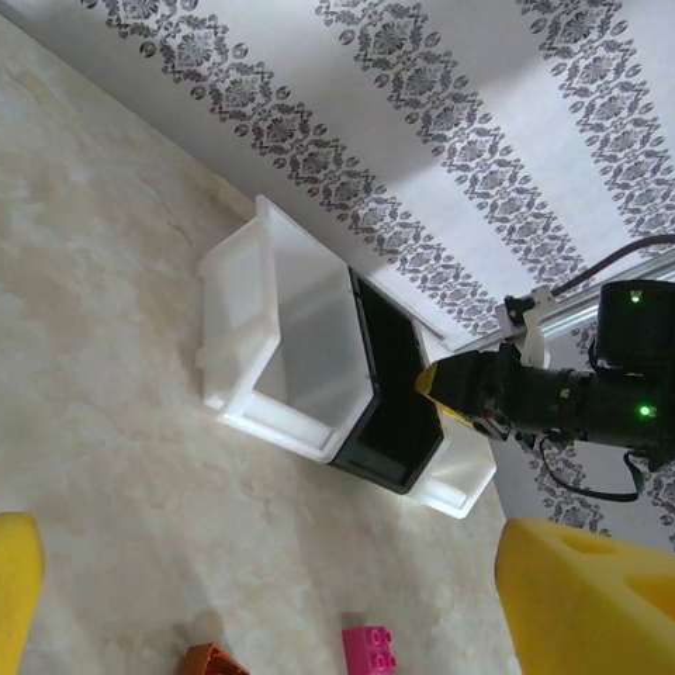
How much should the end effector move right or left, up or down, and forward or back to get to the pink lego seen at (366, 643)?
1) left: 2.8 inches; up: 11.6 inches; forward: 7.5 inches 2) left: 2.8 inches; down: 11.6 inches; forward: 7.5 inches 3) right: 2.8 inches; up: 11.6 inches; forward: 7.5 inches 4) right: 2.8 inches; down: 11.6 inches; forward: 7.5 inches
4) right: 2.8 inches; down: 11.6 inches; forward: 7.5 inches

